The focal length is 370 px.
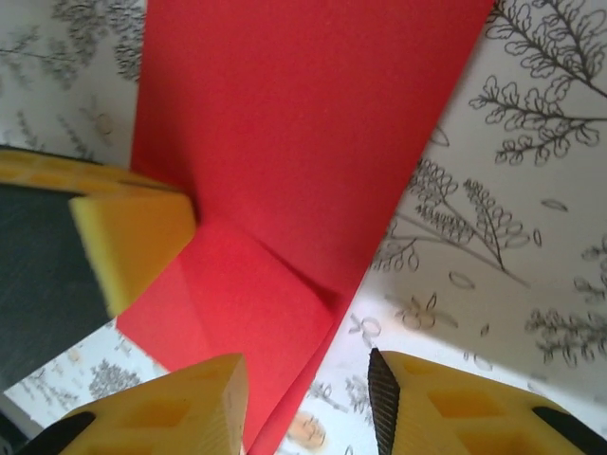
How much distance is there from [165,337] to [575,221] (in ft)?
0.50

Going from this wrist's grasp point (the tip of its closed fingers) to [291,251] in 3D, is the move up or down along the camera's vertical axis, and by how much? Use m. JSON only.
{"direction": "up", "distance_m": 0.028}

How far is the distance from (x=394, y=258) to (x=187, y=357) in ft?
0.34

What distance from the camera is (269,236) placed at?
0.12 m

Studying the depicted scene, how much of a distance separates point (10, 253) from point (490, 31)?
4.64 inches

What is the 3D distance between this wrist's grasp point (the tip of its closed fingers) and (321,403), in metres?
0.04

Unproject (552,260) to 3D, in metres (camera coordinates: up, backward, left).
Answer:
(-0.007, -0.083, -0.055)

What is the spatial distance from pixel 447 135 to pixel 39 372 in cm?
28.6

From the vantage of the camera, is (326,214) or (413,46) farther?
(326,214)

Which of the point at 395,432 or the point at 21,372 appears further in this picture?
the point at 21,372

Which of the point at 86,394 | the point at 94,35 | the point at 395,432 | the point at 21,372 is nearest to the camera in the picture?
the point at 395,432

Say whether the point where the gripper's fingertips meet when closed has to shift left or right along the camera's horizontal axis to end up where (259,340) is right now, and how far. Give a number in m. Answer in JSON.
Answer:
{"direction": "left", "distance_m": 0.018}

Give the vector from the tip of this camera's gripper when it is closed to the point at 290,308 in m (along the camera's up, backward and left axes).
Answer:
(0.009, -0.028, 0.006)

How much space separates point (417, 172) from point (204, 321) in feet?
0.33

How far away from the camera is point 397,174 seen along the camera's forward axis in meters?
0.09

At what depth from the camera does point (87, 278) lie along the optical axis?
0.10 metres

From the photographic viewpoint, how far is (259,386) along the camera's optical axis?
0.14 metres

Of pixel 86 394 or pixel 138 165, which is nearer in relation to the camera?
pixel 138 165

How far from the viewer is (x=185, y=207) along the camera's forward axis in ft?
0.40

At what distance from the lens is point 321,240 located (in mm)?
109

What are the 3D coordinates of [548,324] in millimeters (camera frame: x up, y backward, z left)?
(-23, -87, -58)

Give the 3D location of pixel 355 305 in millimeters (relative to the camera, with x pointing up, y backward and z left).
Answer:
(-23, -111, -15)

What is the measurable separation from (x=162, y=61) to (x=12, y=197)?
0.06 m

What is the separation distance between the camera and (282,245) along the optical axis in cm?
11.6

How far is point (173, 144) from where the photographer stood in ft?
0.41

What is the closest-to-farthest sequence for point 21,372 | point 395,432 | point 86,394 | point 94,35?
point 395,432
point 21,372
point 94,35
point 86,394

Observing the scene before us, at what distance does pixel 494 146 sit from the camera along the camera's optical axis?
3.19 inches
